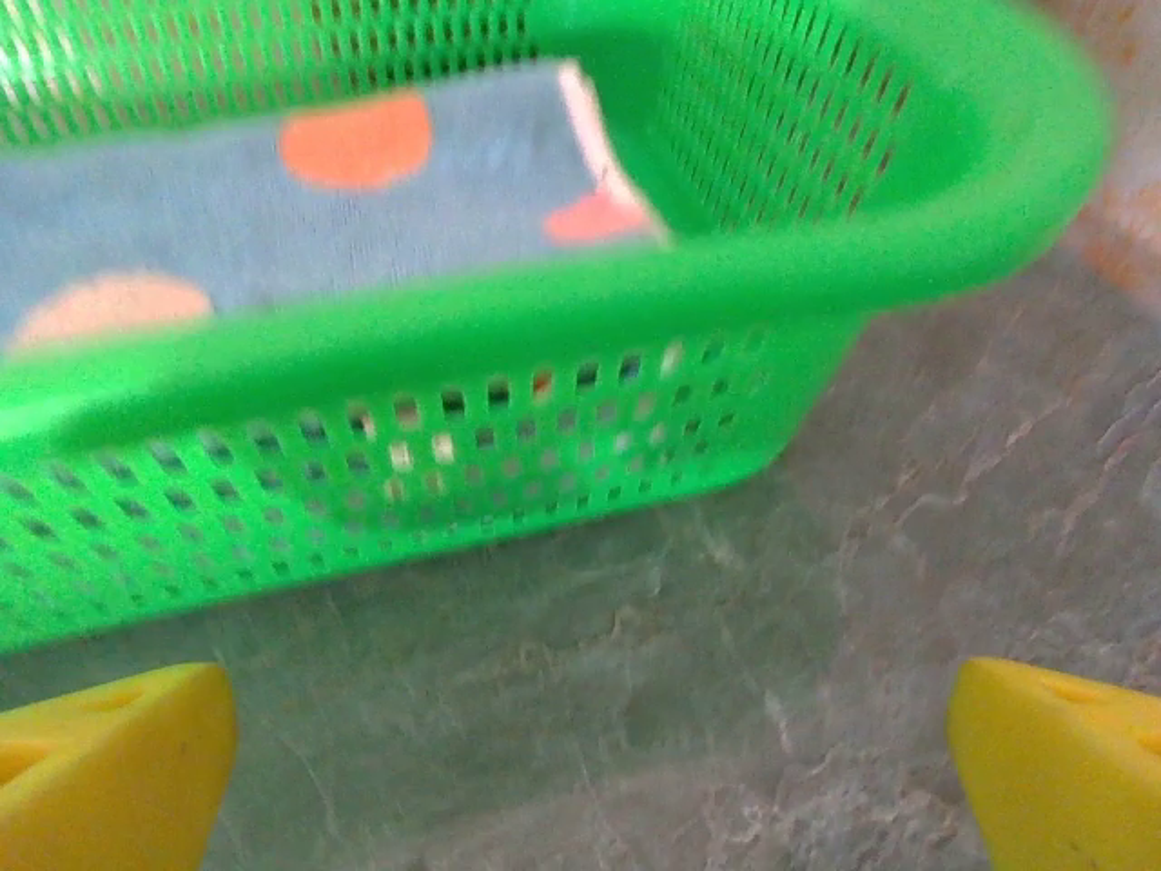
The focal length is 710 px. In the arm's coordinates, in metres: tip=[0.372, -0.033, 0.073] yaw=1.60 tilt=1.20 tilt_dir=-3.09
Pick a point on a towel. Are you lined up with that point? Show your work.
Towel: at (329, 202)
Spot straight below the gripper: (606, 813)
Offset right in the image ≈ -0.070 m
Offset up in the image ≈ 0.136 m
Image right, in the arm's axes = (cos(yaw), sin(yaw)) = (cos(1.60), sin(1.60)) = (-0.029, 1.000)
Image up, in the arm's axes = (-sin(yaw), cos(yaw)) = (-1.000, -0.029)
Move = offset right × image right + offset up × image up = -0.070 × (-0.029, 1.000) + 0.136 × (-1.000, -0.029) = (-0.134, -0.074) m
New position = tip + move = (0.372, -0.033) + (-0.134, -0.074) = (0.238, -0.107) m
Distance to move = √((-0.134)² + (-0.074)²) = 0.153 m
Lined up (within 0.02 m)? 0.153 ≥ 0.02, so no
